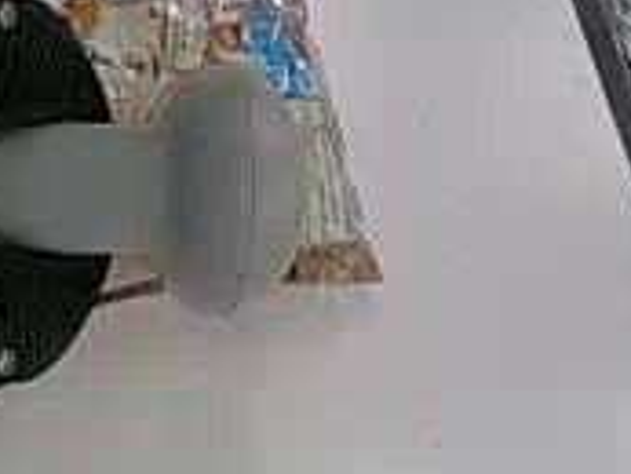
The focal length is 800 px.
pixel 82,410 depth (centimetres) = 28.8
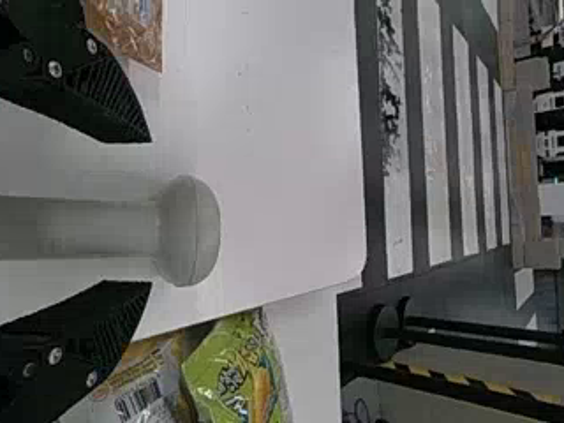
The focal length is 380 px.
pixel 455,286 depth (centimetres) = 335.1
